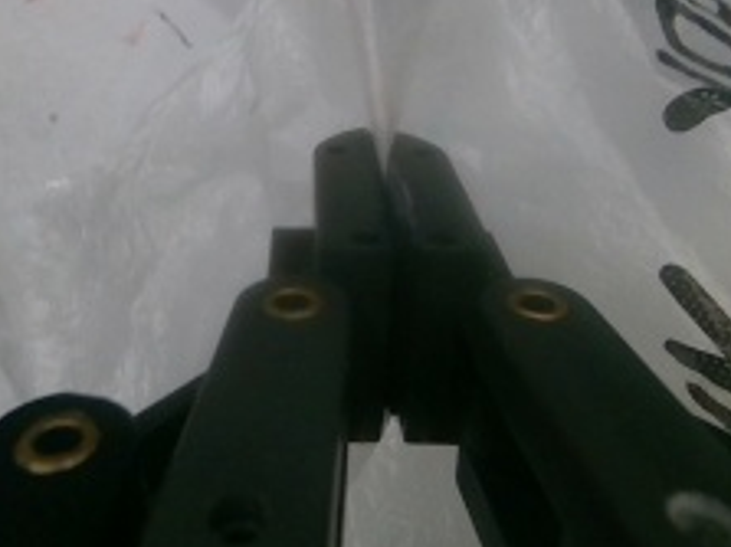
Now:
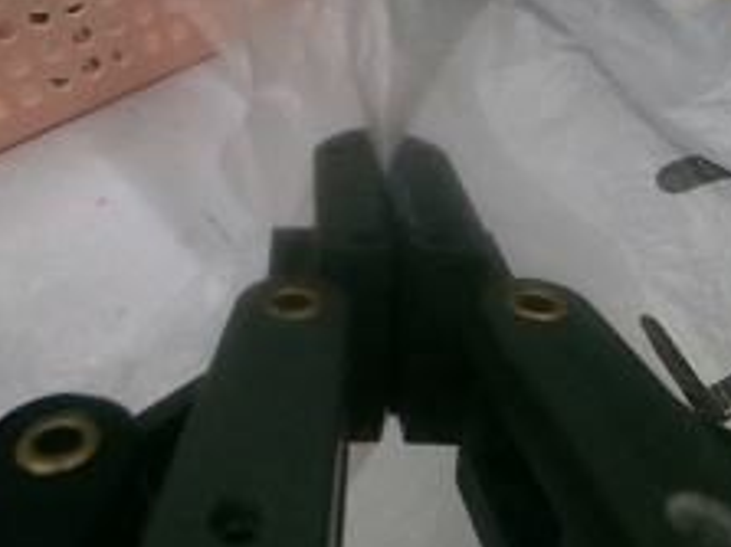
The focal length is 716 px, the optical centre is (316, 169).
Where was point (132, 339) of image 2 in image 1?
[66, 147]
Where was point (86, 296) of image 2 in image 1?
[11, 101]
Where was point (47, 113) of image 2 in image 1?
out of view
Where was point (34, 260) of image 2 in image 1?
out of view
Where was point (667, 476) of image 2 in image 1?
on the gripper
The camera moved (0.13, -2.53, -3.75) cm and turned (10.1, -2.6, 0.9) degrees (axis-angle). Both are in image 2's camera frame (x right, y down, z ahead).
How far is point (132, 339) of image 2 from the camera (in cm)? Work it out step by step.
Match in image 1: (66, 147)
Lens distortion: small
Without the rotation = (66, 147) rotated by (-10.1, 2.6, -0.9) degrees = (100, 277)
Parallax in y = 277 - 339 = -62 px
Pixels from centre = 277 - 169 = 108 px
Depth = (focal length × move down - pixels from centre × move ahead) / parallax = (716 × (-2.53) - 108 × (-3.75)) / (-62) = (-1811.48 - (-405)) / (-62) = -1406.48 / (-62) = 22.7 cm
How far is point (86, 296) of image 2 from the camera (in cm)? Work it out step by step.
Match in image 1: (11, 101)
Lens distortion: small
Without the rotation = (11, 101) rotated by (-10.1, 2.6, -0.9) degrees = (49, 232)
Parallax in y = 232 - 296 = -64 px
Pixels from centre = 232 - 169 = 63 px
Depth = (focal length × move down - pixels from centre × move ahead) / parallax = (716 × (-2.53) - 63 × (-3.75)) / (-64) = (-1811.48 - (-236.25)) / (-64) = -1575.23 / (-64) = 24.6 cm
